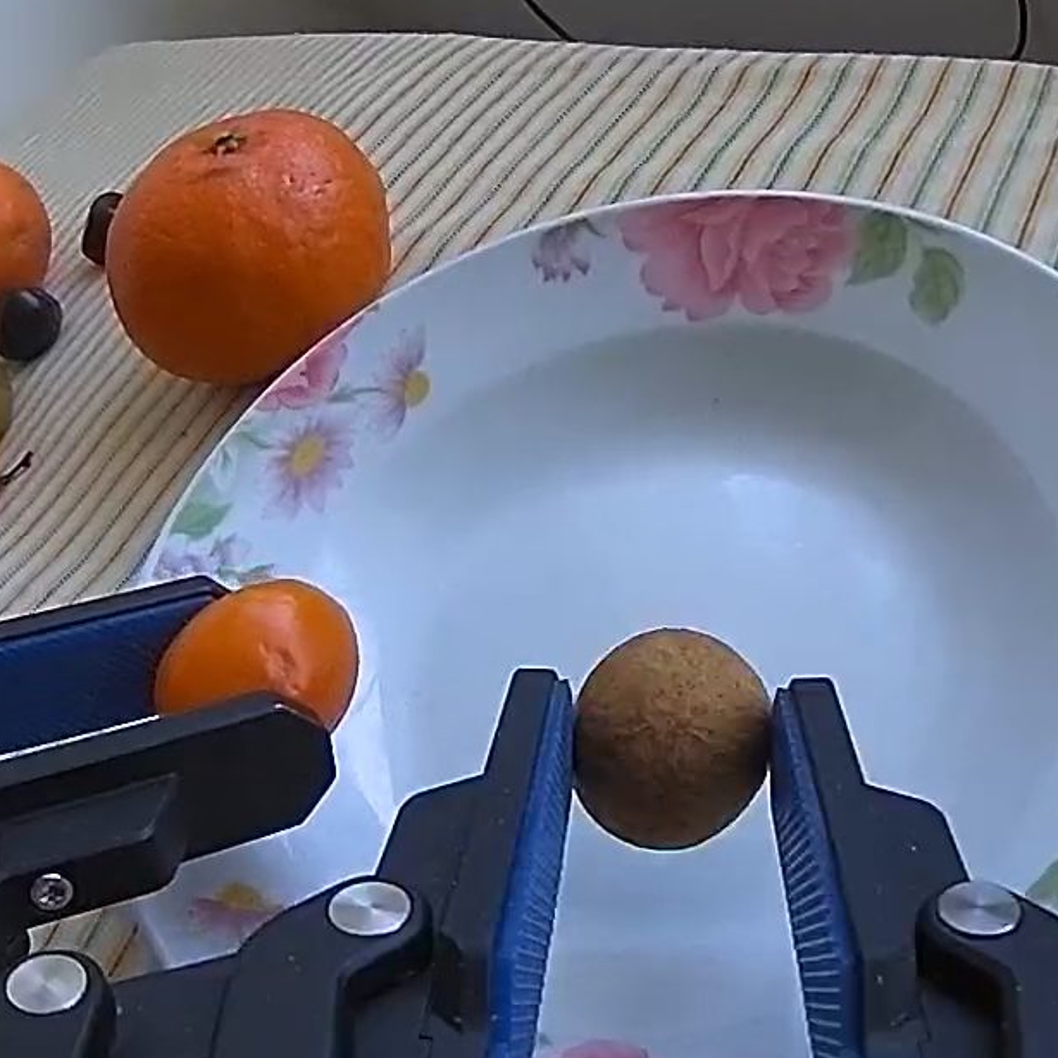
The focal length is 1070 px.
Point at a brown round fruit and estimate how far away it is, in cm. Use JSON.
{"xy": [667, 707], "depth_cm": 11.9}
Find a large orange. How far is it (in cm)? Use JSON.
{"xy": [245, 240], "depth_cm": 22.3}
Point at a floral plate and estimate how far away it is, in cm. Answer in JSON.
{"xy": [858, 443], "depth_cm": 18.7}
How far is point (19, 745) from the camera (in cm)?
12.3
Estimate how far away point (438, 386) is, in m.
0.206
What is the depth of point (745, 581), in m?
0.181
